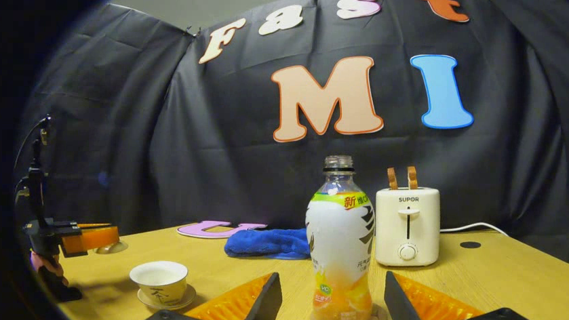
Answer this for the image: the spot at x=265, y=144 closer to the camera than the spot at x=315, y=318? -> No
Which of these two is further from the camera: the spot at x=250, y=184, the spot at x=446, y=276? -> The spot at x=250, y=184, I'd say.
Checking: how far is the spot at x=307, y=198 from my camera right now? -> About 740mm.
